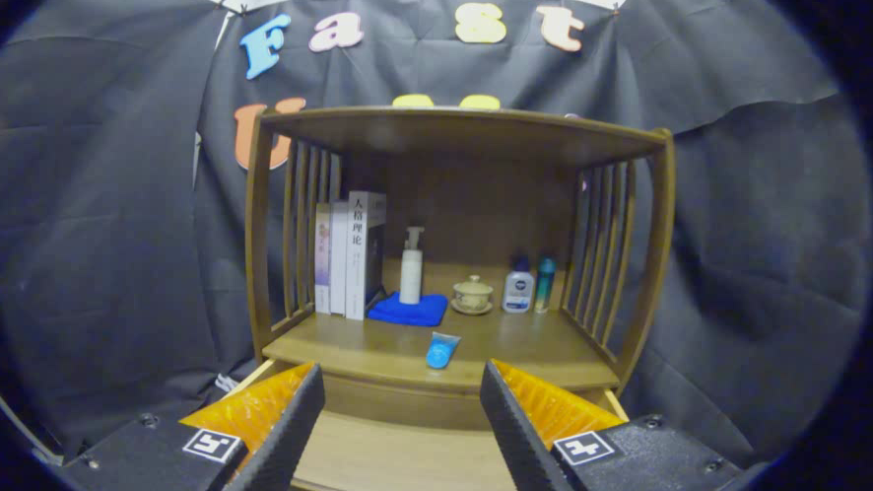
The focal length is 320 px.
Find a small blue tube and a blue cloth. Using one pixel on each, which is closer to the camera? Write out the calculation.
Small blue tube: at (443, 343), depth: about 43.9 cm
Blue cloth: at (399, 314), depth: about 58.5 cm
Depths: 43.9 < 58.5
Closer to the camera: small blue tube
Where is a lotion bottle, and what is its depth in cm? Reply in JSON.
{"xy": [413, 256], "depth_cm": 66.4}
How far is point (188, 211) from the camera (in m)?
0.987
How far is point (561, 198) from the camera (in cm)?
64.1
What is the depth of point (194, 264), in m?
1.032
